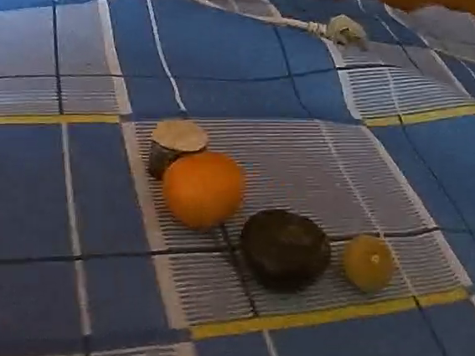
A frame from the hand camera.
To help someone find the orange located at x=203, y=184, should I tell them to look left of the dark round fruit located at x=286, y=252 in the image?
yes

Reading this image like a line of English text, which would you reach first, the dark round fruit located at x=286, y=252 or the orange located at x=203, y=184?
the orange

